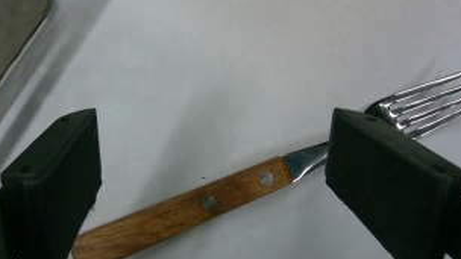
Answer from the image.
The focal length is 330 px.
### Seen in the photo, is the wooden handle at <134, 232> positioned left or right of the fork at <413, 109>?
left

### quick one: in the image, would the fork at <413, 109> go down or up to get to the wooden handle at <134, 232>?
down

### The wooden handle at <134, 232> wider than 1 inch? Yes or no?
no

